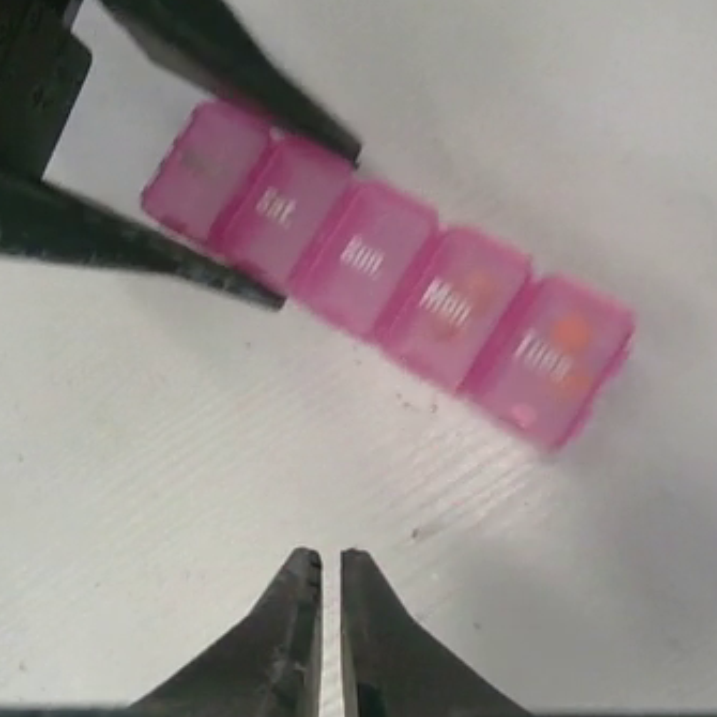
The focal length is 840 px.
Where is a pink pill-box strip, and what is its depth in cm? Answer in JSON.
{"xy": [452, 302], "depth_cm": 21.4}
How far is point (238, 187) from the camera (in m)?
0.23
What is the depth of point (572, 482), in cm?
27.2
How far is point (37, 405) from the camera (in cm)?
32.8
